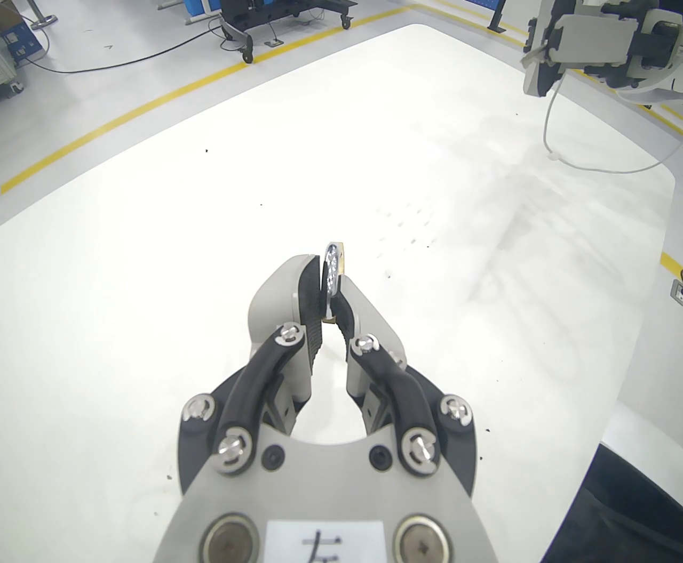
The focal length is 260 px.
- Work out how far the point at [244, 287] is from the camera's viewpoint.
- 0.250 meters.
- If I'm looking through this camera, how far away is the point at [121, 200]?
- 0.283 meters.
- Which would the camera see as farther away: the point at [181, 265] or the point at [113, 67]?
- The point at [113, 67].
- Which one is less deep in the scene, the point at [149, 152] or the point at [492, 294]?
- The point at [492, 294].
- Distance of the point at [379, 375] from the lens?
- 0.081 meters.
